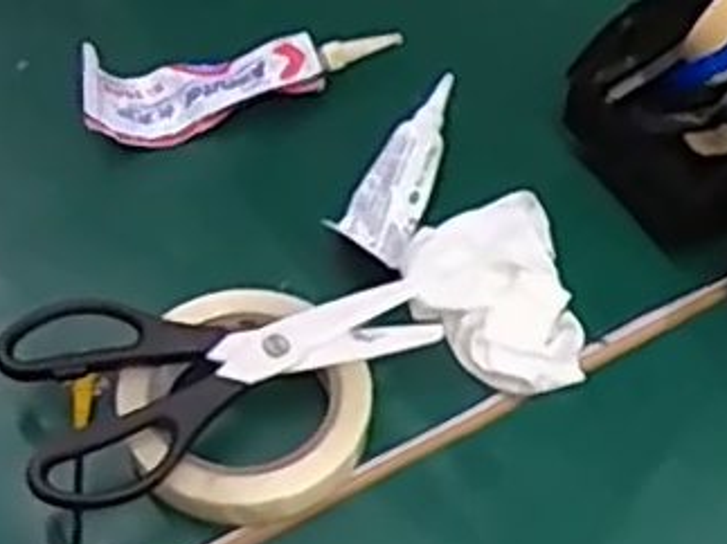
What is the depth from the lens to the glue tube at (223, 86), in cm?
65.5
